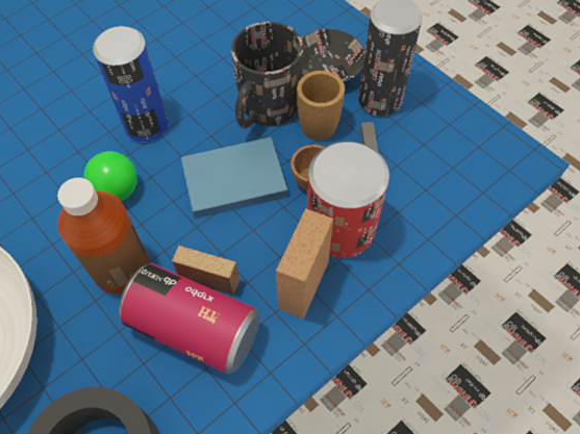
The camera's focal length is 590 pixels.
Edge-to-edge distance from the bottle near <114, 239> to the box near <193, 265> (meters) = 0.03
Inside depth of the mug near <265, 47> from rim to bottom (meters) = 0.09
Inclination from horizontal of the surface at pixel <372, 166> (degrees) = 0
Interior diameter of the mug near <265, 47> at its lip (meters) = 0.07
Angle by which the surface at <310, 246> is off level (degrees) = 0
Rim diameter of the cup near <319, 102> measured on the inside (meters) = 0.04
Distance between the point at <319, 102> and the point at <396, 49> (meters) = 0.12
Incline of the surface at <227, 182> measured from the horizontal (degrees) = 0
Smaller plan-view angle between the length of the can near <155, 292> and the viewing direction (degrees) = 65
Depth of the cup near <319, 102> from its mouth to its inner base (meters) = 0.06
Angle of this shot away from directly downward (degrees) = 30
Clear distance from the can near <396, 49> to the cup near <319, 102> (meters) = 0.03
